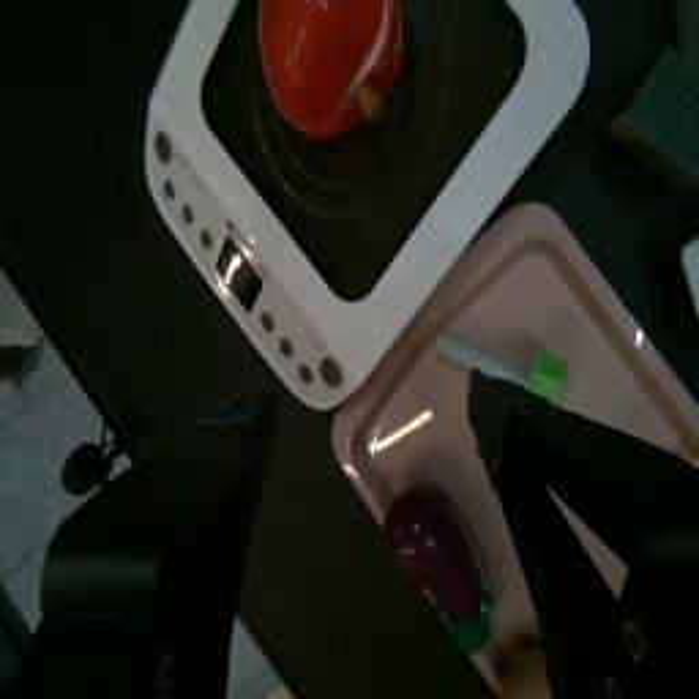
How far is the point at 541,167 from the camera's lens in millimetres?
194
